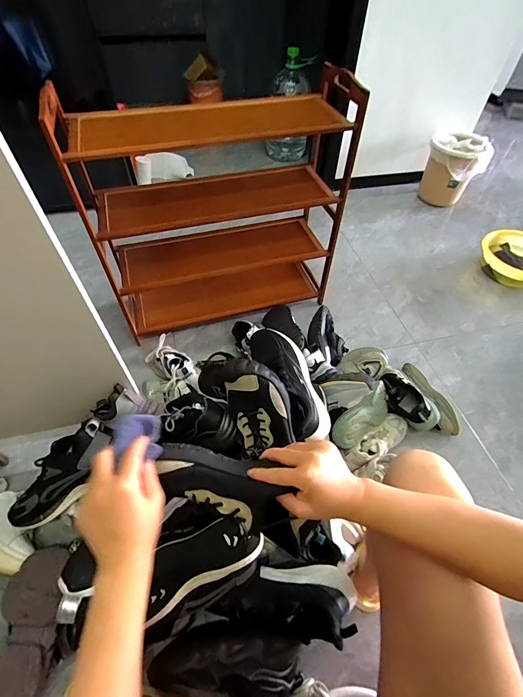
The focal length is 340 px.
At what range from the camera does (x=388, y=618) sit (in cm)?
43.2

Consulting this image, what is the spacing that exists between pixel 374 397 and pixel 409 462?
439 millimetres

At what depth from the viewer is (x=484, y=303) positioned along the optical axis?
1263mm

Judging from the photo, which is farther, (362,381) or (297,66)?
(297,66)

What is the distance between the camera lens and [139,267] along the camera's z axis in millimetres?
1000

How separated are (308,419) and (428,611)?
35.9 centimetres

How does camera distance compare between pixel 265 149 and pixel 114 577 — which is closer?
pixel 114 577

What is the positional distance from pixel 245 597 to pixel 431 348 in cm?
87.4

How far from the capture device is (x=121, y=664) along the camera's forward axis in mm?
281

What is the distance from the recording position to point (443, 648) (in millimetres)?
372

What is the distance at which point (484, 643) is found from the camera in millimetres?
364

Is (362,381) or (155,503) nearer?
(155,503)

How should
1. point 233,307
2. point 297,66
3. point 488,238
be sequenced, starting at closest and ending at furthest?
1. point 233,307
2. point 488,238
3. point 297,66

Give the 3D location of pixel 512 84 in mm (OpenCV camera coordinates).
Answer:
(1479, -1559, 1988)

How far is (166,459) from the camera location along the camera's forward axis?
1.354 feet

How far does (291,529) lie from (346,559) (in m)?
0.372

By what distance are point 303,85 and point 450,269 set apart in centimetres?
107.6

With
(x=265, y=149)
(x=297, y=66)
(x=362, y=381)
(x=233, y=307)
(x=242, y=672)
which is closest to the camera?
(x=242, y=672)

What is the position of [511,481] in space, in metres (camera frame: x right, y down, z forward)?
(0.631, 0.336, 0.852)

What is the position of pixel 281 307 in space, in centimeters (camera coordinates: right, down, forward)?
(6.4, -13.4, 109.7)

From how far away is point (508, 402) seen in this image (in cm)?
98.7

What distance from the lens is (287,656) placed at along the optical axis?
587 millimetres

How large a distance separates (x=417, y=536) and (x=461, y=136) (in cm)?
167.7
